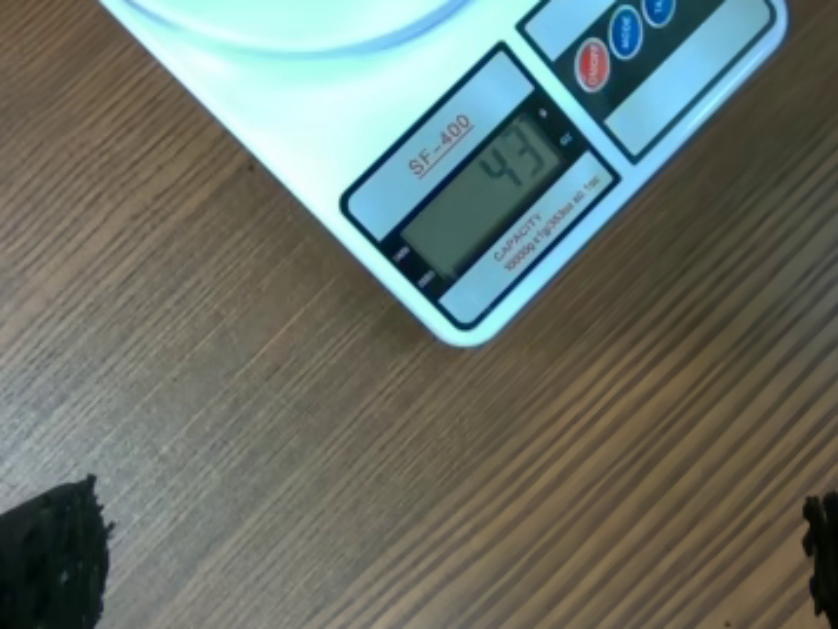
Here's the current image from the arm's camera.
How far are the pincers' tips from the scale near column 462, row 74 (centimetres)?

15.2

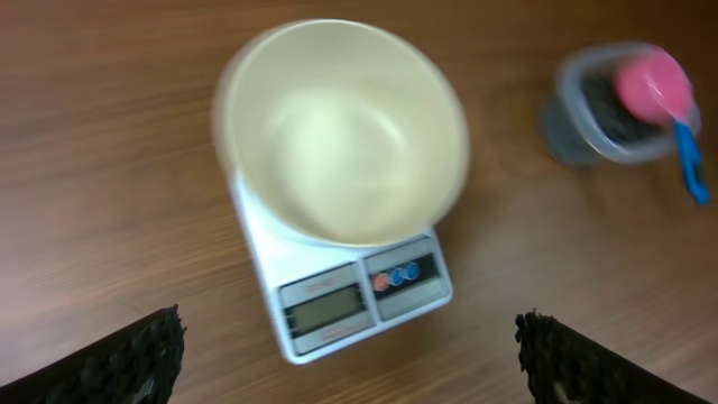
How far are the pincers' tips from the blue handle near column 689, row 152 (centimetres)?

42.6

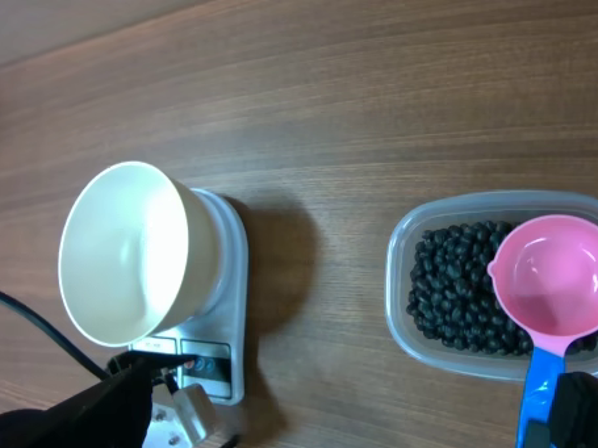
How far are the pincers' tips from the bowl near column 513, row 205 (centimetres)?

22.5

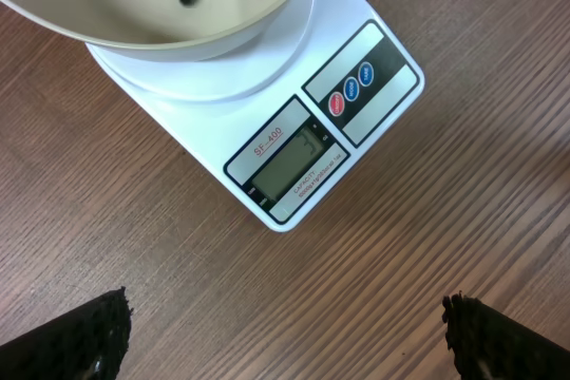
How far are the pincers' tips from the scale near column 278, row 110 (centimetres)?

15.0

